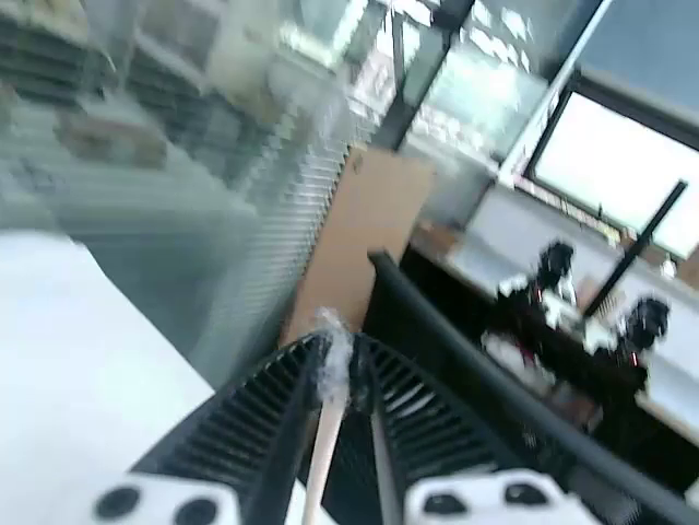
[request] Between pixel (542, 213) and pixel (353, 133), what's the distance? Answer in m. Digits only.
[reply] 1.32
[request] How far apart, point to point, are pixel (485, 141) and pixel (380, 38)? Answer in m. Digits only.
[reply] 0.90
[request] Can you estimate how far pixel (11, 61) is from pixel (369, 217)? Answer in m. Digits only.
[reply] 0.80
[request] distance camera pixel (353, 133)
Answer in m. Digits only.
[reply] 1.21
